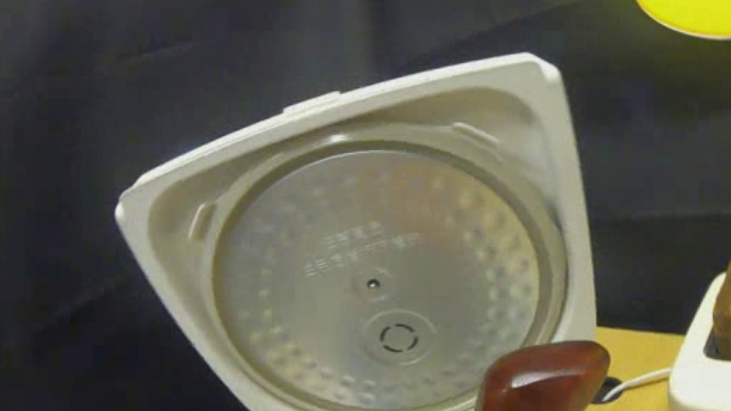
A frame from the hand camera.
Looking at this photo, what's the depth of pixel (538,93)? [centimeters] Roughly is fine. The camera is 18 centimeters from pixel (538,93).
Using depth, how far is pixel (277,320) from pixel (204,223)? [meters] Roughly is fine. They're about 0.07 meters apart.
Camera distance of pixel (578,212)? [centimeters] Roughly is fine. Its depth is about 20 centimeters.
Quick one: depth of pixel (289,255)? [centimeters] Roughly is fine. Somewhere near 21 centimeters.
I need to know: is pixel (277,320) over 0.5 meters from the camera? no
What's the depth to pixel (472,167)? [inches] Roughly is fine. 8 inches from the camera.
